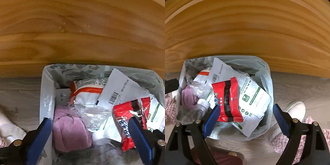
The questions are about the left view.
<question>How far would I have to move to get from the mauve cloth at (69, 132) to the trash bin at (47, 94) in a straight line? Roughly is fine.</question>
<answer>87 mm.</answer>
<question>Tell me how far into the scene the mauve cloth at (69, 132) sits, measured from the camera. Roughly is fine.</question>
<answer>214 mm.</answer>
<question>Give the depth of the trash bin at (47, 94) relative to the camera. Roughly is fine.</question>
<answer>219 mm.</answer>
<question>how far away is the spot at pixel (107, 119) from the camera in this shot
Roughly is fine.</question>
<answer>240 mm.</answer>
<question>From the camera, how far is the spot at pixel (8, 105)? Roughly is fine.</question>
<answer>307 mm.</answer>
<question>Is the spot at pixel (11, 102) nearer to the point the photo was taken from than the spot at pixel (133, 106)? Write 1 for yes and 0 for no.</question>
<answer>0</answer>
